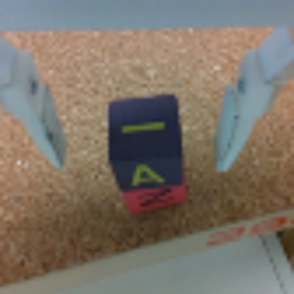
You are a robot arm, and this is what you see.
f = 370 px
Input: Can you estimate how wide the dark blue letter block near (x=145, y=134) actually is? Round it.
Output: Approx. 0.03 m
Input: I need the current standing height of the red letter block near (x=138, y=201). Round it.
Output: Approx. 0.03 m
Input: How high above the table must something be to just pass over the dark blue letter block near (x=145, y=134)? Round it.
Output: Approx. 0.07 m
